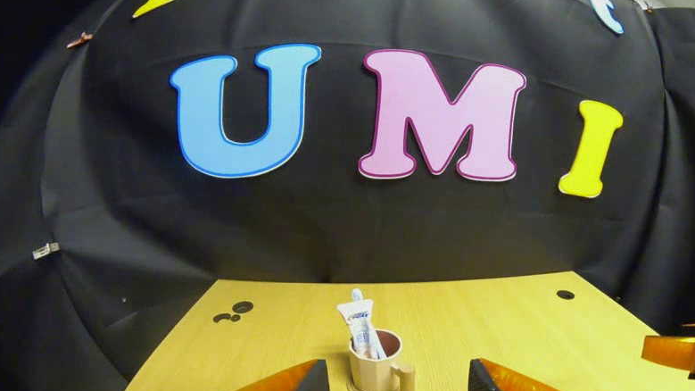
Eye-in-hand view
In terms of distance to the camera, which is greater: the spot at (277, 212) or the spot at (562, 368)?
The spot at (277, 212).
How far off is the beige cup near (378, 373) from whoever took this picture? Roughly is fine. Don't use digits.
Thirty centimetres.
Which is nearer in depth, the spot at (301, 378) or the spot at (608, 227)?
The spot at (301, 378).
